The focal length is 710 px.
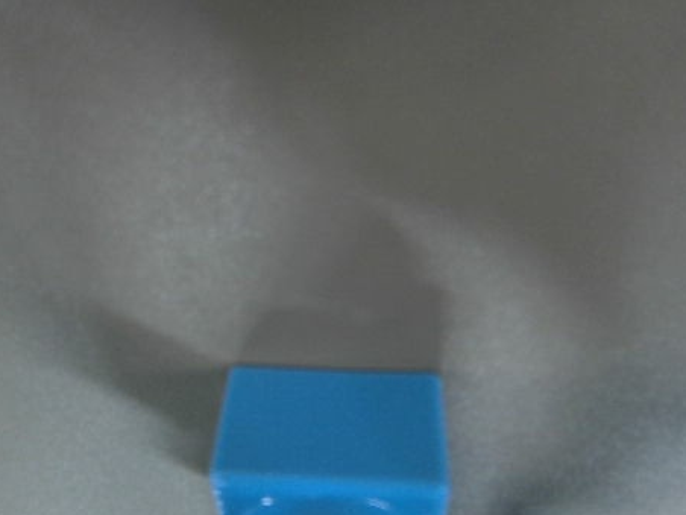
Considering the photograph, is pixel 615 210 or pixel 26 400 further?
pixel 26 400

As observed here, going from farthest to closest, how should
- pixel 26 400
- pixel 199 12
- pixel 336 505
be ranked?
pixel 26 400, pixel 336 505, pixel 199 12

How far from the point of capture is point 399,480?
0.097 metres

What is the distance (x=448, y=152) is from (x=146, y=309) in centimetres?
5.0

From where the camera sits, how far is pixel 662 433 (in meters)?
0.118

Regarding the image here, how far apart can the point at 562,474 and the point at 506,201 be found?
63mm

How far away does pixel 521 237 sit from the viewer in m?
0.091

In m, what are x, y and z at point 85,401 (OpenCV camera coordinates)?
(-0.044, 0.025, 0.120)

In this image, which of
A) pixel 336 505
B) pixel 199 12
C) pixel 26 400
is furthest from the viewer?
pixel 26 400

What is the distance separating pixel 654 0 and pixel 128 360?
0.088 m

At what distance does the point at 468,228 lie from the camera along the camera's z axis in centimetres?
9.0

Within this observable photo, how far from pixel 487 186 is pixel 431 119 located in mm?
12

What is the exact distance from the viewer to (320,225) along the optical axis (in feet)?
0.298

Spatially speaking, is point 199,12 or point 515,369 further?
point 515,369

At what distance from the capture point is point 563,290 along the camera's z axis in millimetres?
97

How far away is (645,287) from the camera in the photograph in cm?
9.6

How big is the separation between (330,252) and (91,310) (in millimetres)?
38

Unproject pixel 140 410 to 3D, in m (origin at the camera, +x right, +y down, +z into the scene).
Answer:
(-0.035, 0.026, 0.121)

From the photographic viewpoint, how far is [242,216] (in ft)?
0.297

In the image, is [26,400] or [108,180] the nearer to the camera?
[108,180]

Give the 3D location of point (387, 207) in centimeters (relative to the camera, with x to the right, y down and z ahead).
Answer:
(0.6, -0.6, 8.8)

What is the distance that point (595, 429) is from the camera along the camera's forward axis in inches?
4.66

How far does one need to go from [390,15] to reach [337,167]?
0.065 feet
